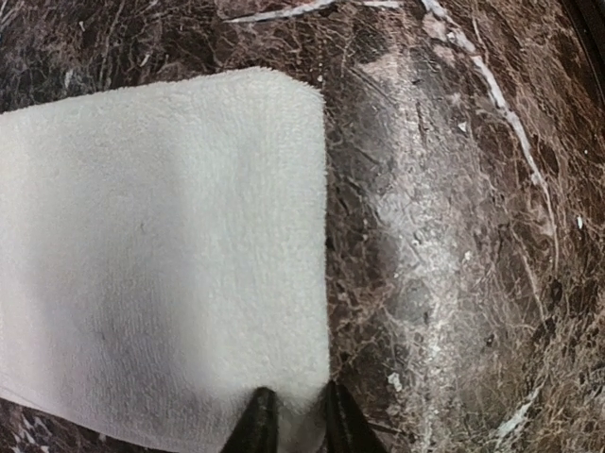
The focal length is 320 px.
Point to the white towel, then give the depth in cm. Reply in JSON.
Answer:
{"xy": [162, 245], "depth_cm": 9.2}

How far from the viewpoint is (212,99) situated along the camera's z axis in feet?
0.30

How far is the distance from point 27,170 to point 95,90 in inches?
1.68

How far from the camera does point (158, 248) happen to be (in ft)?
0.30

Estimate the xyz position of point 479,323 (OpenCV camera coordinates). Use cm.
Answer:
(6.8, 3.5, 10.2)

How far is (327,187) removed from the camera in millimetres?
105

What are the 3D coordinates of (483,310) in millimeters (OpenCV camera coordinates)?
(69, 30, 102)

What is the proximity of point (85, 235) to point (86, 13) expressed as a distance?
4.42 inches

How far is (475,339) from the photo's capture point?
0.10 m

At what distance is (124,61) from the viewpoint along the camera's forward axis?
109 mm

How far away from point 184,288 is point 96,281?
0.03m

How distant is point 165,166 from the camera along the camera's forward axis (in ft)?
0.30

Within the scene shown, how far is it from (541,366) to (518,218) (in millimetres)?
65

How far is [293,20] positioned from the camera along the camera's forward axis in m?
0.11

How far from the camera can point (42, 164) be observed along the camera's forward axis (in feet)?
0.30
